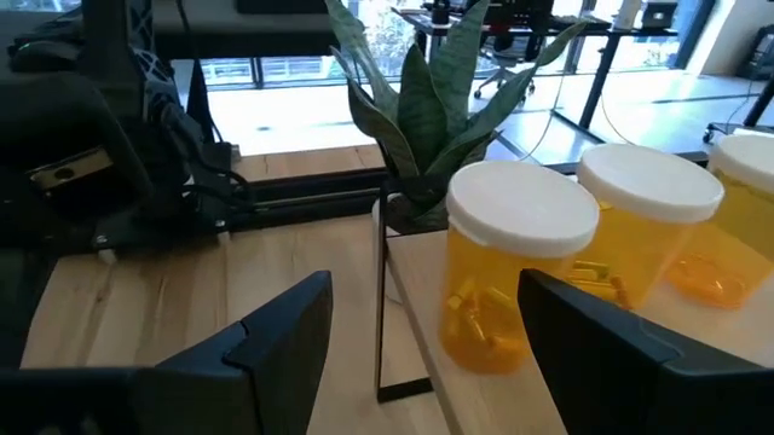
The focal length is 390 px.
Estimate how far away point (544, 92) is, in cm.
337.4
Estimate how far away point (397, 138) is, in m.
0.27
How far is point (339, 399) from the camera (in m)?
0.28
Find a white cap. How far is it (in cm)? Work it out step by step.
Pixel: (523, 210)
Endpoints: (449, 190), (595, 226)
Size in the image = √((595 − 449)² + (226 − 190)²) = 150 px
Real size ≈ 4.4 cm
Depth = focal length × real size / size in the image = 390 × 4.4 / 150 = 11.4 cm
